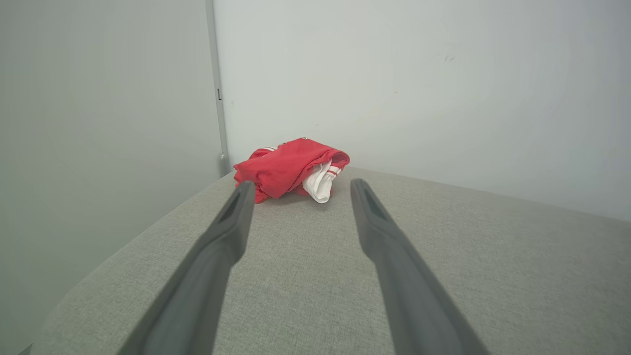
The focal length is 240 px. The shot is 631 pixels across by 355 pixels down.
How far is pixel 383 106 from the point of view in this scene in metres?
0.653

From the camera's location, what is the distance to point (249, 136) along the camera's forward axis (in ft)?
2.721

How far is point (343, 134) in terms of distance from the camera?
71.9 cm

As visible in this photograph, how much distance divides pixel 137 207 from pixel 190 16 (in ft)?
1.695

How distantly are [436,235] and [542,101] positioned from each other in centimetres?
48.9

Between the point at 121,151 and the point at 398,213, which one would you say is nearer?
the point at 398,213

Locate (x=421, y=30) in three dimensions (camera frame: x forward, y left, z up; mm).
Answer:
(564, -254, 333)

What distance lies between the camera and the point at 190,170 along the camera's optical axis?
2.413 feet

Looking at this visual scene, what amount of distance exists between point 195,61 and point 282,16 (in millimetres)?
274

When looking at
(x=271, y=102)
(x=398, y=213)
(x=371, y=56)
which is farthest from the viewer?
(x=271, y=102)

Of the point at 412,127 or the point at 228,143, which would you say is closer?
the point at 412,127

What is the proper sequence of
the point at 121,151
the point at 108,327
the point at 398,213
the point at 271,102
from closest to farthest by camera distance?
the point at 108,327 → the point at 398,213 → the point at 121,151 → the point at 271,102

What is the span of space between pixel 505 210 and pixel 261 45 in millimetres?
707

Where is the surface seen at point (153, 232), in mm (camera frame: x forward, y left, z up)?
(339, 230, -88)

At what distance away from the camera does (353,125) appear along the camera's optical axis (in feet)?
2.292

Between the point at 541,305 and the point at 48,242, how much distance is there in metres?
0.763

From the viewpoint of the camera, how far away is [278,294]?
246mm

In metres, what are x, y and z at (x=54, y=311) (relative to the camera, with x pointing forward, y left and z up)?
(0.244, 0.286, -0.155)

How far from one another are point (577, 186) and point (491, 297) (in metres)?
0.590

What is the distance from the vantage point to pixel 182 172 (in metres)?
0.708

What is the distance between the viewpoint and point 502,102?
56.3cm

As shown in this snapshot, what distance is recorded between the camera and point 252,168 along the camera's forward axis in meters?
0.357
